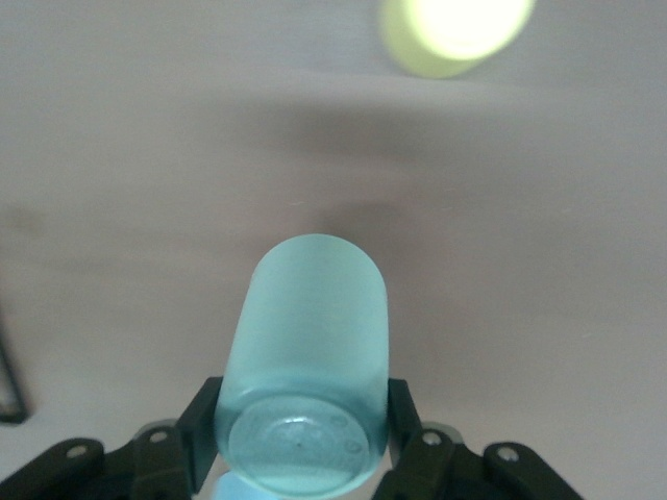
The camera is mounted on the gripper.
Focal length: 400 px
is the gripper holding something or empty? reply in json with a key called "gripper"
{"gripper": "holding something"}
Compare the depth of the point near 309,364 and pixel 624,178. Which is farther?
pixel 624,178
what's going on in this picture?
a black two-fingered gripper is holding a translucent light blue-green cup over a plain greyish surface, with a bright yellow-green round object near the top edge.
Is pixel 217,398 in excess of 7 centimetres from the lens? True or false?
true
